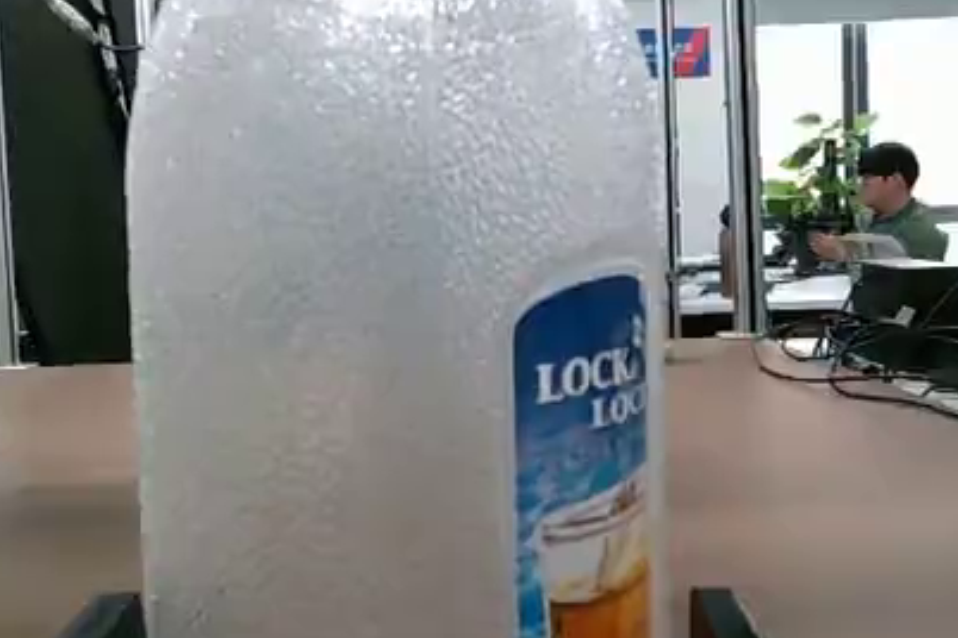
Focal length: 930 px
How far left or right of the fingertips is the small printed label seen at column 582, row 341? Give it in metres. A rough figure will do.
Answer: right: 0.02
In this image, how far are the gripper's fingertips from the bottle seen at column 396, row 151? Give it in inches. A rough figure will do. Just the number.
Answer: 3
